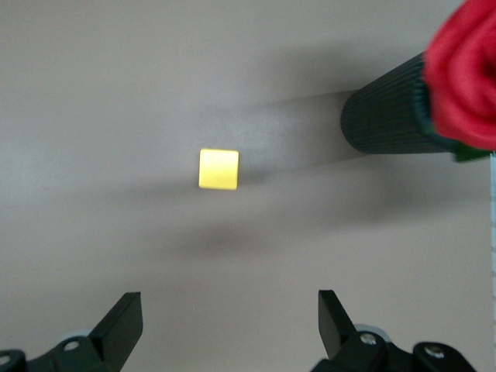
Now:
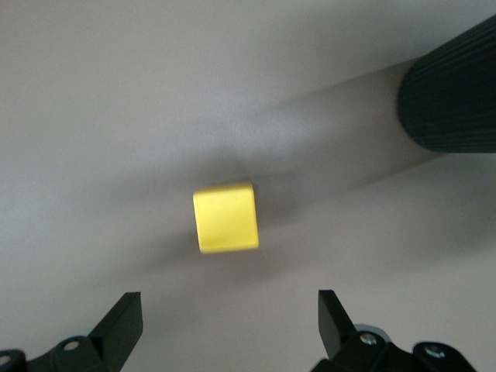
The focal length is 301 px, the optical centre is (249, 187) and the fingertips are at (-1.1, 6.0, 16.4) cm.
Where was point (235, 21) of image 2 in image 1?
[246, 45]
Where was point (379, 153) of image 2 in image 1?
[325, 147]
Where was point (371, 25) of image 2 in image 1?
[332, 64]
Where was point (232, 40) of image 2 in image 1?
[241, 57]
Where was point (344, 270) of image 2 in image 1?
[293, 222]
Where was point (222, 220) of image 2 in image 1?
[217, 170]
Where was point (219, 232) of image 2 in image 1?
[213, 176]
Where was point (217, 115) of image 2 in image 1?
[223, 104]
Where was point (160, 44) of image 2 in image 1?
[192, 52]
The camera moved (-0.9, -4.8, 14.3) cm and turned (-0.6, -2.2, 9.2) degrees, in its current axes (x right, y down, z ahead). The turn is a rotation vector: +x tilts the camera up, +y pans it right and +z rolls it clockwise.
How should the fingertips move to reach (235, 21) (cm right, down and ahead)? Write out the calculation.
In image 1: (246, 45)
Lens distortion: small
With the camera's turn undone = (246, 45) rotated by (0.6, 2.2, -9.2) degrees = (235, 43)
Parallax in y = 43 - 21 = 22 px
Pixels from centre = 43 - 187 = -144 px
Depth = (focal length * move down - pixels from centre * move ahead) / parallax = (301 * (-4.8) - (-144) * 14.3) / 22 = (-1444.8 - (-2059.2)) / 22 = 614.4 / 22 = 27.9 cm
Right of the camera = (x - centre x) * depth / focal length = (235 - 249) * 27.9 / 301 = -1.3 cm
Down from the camera = (y - centre y) * depth / focal length = (21 - 187) * 27.9 / 301 = -15.4 cm
Offset = (right, down, depth) - fingertips = (-1.3, -15.4, 27.9) - (-1.1, 6.0, 16.4) = (-0.2, -21.4, 11.5) cm
Would the fingertips close on that exact spot? no
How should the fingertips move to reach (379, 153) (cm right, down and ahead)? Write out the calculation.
In image 1: (325, 147)
Lens distortion: small
With the camera's turn undone = (325, 147) rotated by (0.6, 2.2, -9.2) degrees = (330, 131)
Parallax in x = 330 - 379 = -49 px
Pixels from centre = 330 - 249 = 81 px
Depth = (focal length * move right - pixels from centre * move ahead) / parallax = (301 * (-0.9) - 81 * 14.3) / (-49) = (-270.9 - 1158.3) / (-49) = -1429.2 / (-49) = 29.2 cm
Right of the camera = (x - centre x) * depth / focal length = (379 - 249) * 29.2 / 301 = 12.6 cm
Down from the camera = (y - centre y) * depth / focal length = (153 - 187) * 29.2 / 301 = -3.3 cm
Offset = (right, down, depth) - fingertips = (12.6, -3.3, 29.2) - (-1.1, 6.0, 16.4) = (13.7, -9.3, 12.8) cm
Would the fingertips close on that exact spot? no
